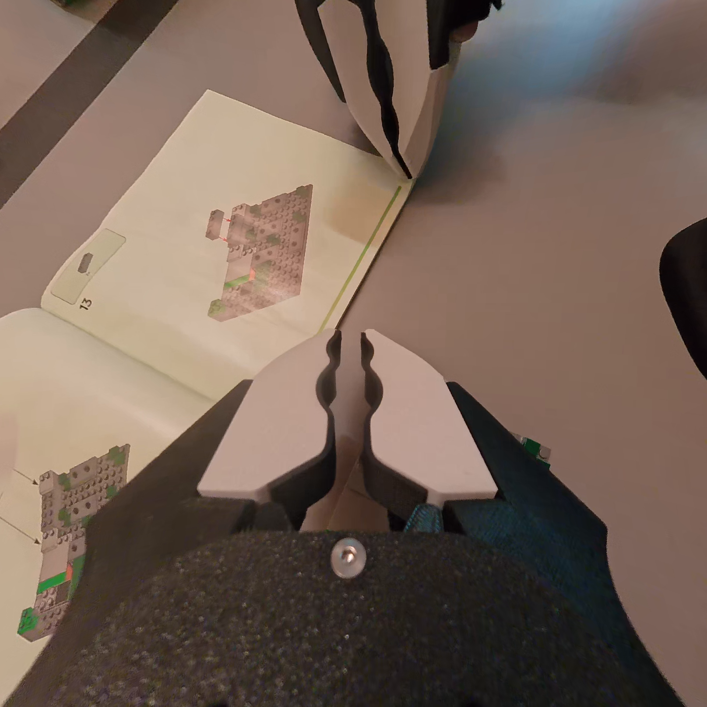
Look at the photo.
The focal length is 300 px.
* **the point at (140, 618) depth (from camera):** 4.2 centimeters
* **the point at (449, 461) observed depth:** 7.0 centimeters
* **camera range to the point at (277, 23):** 24.3 centimeters
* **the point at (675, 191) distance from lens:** 20.1 centimeters
